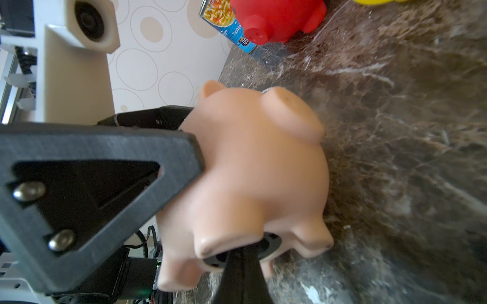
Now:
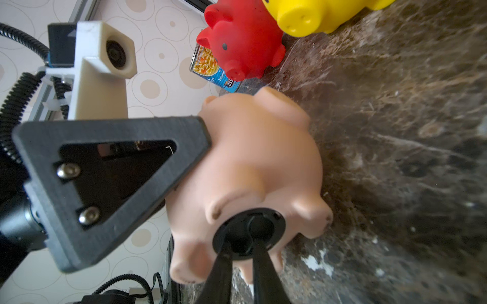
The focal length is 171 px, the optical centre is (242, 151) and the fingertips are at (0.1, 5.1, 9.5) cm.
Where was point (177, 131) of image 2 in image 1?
[163, 152]
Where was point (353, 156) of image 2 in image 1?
[398, 197]
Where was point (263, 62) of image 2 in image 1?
[293, 25]
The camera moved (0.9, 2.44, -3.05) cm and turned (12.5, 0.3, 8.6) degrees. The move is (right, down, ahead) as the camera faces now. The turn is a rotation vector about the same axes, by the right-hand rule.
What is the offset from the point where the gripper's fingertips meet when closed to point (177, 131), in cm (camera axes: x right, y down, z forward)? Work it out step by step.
In image 1: (163, 152)
Lens distortion: small
With the camera's turn undone = (163, 152) rotated by (-12.5, -0.3, -8.6) degrees = (163, 202)
Parallax in y = 202 - 131 = 71 px
Pixels from centre = 202 - 151 = 51 px
Depth = (focal length × move down - pixels from centre × move ahead) / parallax = (171 × 2.44 - 51 × (-3.05)) / 71 = (417.24 - (-155.55)) / 71 = 572.79 / 71 = 8.1 cm
Right of the camera = (x - centre x) × depth / focal length = (177 - 242) × 8.1 / 171 = -3.1 cm
Down from the camera = (y - centre y) × depth / focal length = (131 - 151) × 8.1 / 171 = -0.9 cm
From the fingertips = (right, down, depth) - fingertips = (-3.1, -0.9, 8.1) - (0.1, 5.1, 9.5) = (-3.2, -6.0, -1.4) cm
Between the fingers? no
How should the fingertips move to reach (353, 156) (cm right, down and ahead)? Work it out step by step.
In image 1: (398, 197)
Lens distortion: small
With the camera's turn undone = (398, 197) rotated by (-12.5, -0.3, -8.6) degrees = (416, 213)
Parallax in x = 416 - 353 = 63 px
Pixels from centre = 416 - 242 = 174 px
Depth = (focal length × move right - pixels from centre × move ahead) / parallax = (171 × 0.9 - 174 × (-3.05)) / 63 = (153.9 - (-530.7)) / 63 = 684.6 / 63 = 10.9 cm
Right of the camera = (x - centre x) × depth / focal length = (353 - 242) × 10.9 / 171 = 7.1 cm
Down from the camera = (y - centre y) × depth / focal length = (156 - 151) × 10.9 / 171 = 0.3 cm
From the fingertips = (right, down, depth) - fingertips = (7.1, 0.3, 10.9) - (0.1, 5.1, 9.5) = (7.0, -4.8, 1.4) cm
Between the fingers? no
